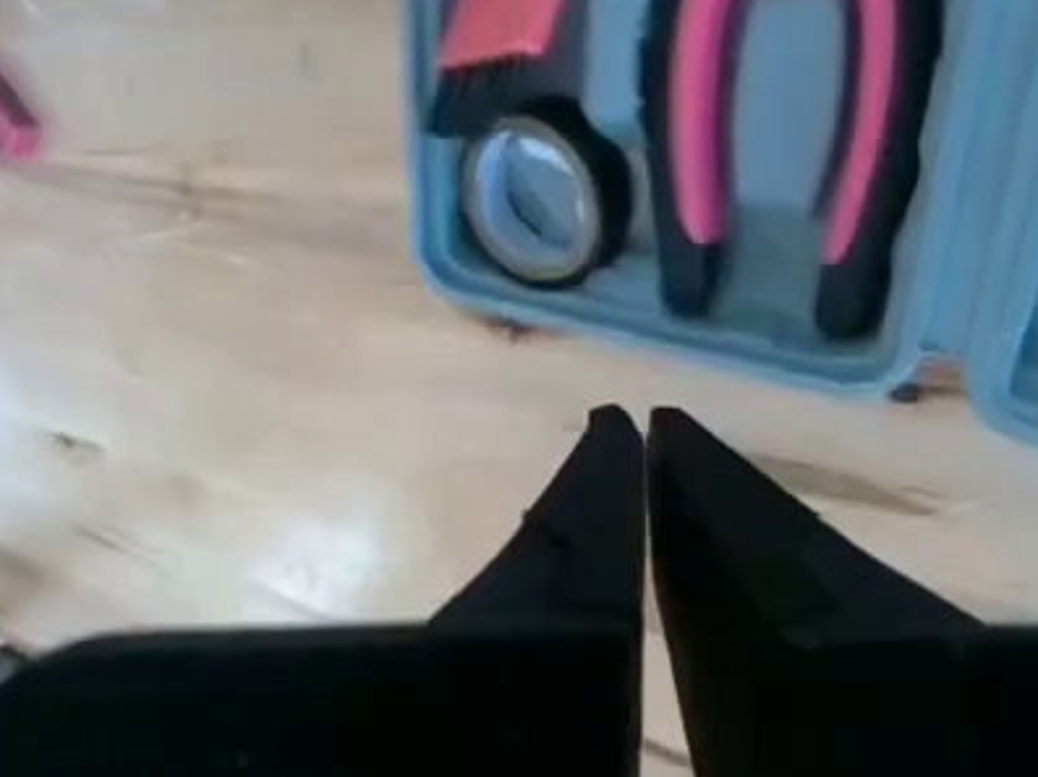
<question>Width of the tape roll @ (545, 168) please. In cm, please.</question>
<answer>I'd put it at 4.2 centimeters.</answer>
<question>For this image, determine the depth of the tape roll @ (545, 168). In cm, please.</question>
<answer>The tape roll @ (545, 168) sits about 20.3 centimeters away.</answer>
